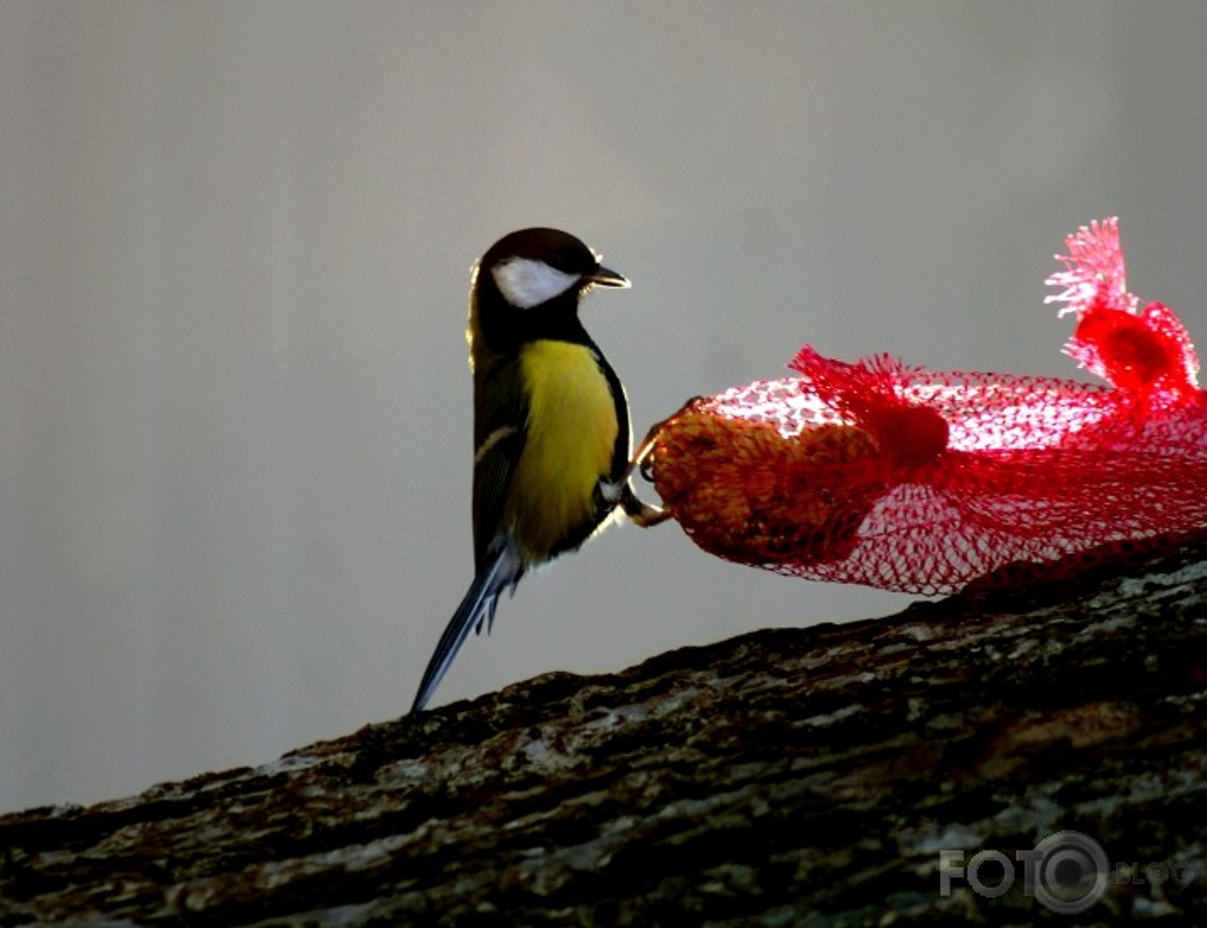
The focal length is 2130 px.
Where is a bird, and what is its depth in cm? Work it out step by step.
Location: (535, 424)
Endpoints: (421, 711), (559, 232)
Span in the image = sqrt((559 - 421)^2 + (711 - 232)^2) = 498 px
Physical span: about 13.8 cm
Distance from the camera = focal length * physical span / span in the image = 2130 * 13.8 / 498 = 59.0 cm
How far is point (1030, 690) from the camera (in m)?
0.409
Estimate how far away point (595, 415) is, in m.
0.577
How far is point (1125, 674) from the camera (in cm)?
40.8
